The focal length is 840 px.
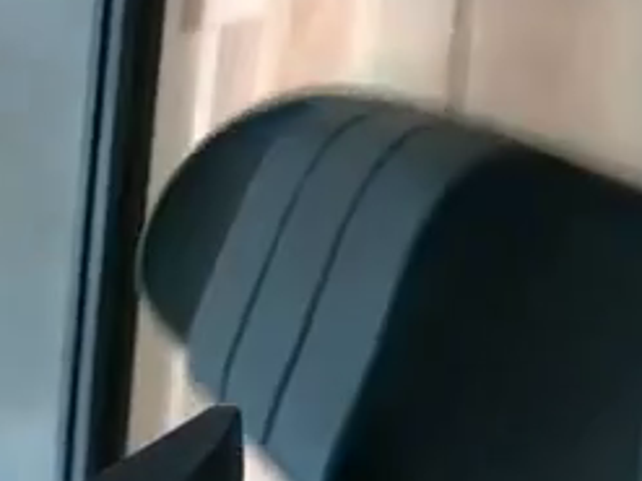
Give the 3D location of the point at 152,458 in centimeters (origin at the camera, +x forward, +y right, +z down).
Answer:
(8.7, -1.7, 2.3)

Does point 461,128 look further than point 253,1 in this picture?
No

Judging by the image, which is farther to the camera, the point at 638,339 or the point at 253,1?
the point at 253,1

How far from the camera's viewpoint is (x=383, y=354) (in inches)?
7.92

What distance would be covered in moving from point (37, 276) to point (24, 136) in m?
0.34

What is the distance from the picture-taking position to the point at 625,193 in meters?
0.21

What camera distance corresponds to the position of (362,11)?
29.7cm

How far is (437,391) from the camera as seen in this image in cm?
20.7

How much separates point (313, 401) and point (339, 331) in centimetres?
1.9

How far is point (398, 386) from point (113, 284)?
0.17 meters

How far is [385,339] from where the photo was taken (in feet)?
0.66

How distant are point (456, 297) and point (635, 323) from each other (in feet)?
0.15

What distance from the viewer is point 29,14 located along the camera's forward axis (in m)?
2.04

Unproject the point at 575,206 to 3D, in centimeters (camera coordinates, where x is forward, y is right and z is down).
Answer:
(20.8, 6.4, -0.8)

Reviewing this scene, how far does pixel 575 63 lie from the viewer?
0.793ft

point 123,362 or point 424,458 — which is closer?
point 424,458

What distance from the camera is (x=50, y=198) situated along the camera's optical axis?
1.90m

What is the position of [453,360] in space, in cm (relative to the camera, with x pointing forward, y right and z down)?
(20.7, 3.3, 3.0)

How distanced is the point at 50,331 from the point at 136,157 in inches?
63.30

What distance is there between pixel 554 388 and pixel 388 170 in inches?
2.77

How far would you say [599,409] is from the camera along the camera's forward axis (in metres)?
0.20
